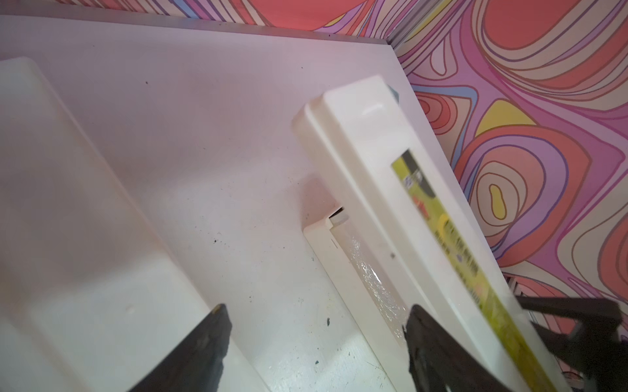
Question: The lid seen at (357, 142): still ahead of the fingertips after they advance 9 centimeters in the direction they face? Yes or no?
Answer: no

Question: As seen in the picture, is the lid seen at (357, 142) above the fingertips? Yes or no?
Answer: yes

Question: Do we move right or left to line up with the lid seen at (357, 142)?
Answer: right

